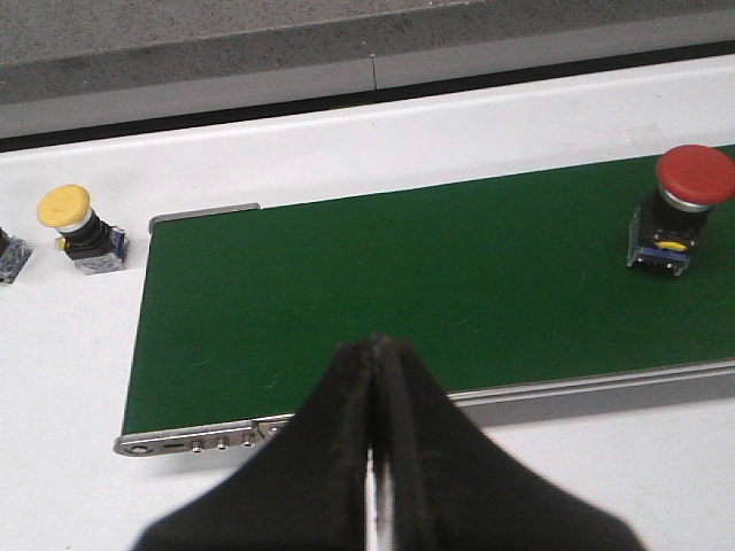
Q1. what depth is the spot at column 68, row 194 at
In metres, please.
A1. 0.411

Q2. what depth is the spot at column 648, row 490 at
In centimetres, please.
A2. 33.7

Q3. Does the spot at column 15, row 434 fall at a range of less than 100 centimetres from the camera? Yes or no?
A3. Yes

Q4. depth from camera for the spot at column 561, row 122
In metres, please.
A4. 0.505

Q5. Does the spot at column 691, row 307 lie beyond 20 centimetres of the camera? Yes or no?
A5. Yes

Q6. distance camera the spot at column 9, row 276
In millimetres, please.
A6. 459

